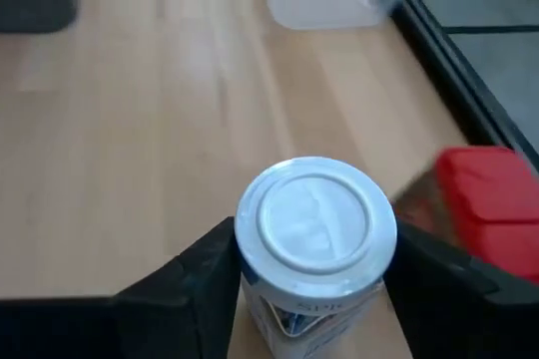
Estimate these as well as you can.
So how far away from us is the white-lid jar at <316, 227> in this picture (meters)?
0.083 m

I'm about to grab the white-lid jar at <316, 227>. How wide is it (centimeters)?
4.1 cm

